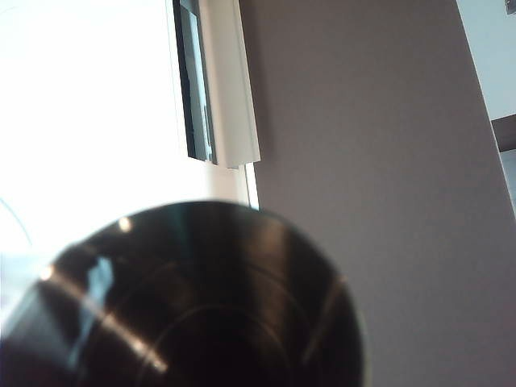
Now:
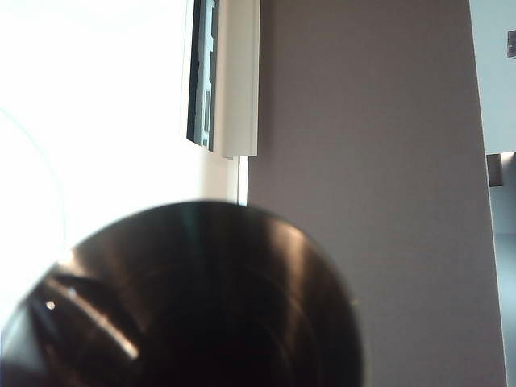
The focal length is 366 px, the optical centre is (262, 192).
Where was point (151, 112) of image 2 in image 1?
[149, 137]
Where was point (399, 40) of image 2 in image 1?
[384, 22]
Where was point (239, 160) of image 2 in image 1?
[245, 169]
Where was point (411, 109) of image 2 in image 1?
[407, 89]
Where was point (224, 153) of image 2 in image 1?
[228, 164]
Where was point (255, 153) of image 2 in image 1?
[258, 159]
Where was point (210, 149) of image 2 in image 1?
[215, 162]
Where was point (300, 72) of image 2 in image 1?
[291, 71]
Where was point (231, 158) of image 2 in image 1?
[237, 168]
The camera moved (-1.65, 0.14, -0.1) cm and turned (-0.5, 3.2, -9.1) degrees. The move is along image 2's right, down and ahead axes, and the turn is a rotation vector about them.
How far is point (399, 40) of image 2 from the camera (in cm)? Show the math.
In image 1: (384, 22)
Lens distortion: small
Corrected for the turn = (384, 22) rotated by (0.5, -3.2, 9.1) degrees = (387, 41)
Parallax in x = 387 − 399 = -12 px
Pixels from centre = 387 − 262 = 125 px
Depth = (focal length × move right − pixels from centre × move ahead) / parallax = (366 × (-1.65) − 125 × (-0.1)) / (-12) = (-603.9 − (-12.5)) / (-12) = -591.4 / (-12) = 49.3 cm
